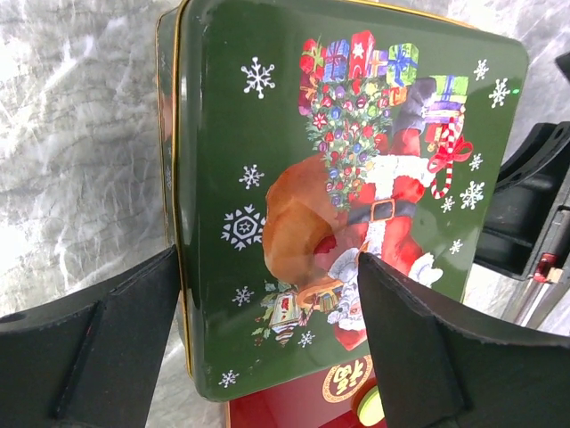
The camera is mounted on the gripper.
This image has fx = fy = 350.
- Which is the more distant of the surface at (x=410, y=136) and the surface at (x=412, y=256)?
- The surface at (x=412, y=256)
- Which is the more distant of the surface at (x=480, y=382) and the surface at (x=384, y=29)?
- The surface at (x=384, y=29)
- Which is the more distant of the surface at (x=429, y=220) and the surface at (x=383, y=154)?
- The surface at (x=429, y=220)
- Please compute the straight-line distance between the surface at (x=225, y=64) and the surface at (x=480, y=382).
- 10 cm
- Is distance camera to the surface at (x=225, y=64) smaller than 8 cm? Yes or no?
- No
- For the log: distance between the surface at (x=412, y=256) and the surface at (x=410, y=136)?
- 7 cm
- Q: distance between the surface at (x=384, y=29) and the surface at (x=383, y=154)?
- 5 cm
